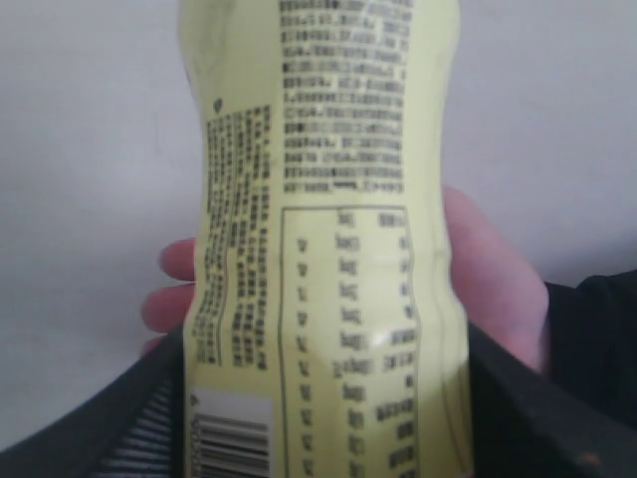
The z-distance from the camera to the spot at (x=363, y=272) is 8.3 centimetres.
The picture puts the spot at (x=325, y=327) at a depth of 8.1 centimetres.
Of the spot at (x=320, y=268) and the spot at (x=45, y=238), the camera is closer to the spot at (x=320, y=268).
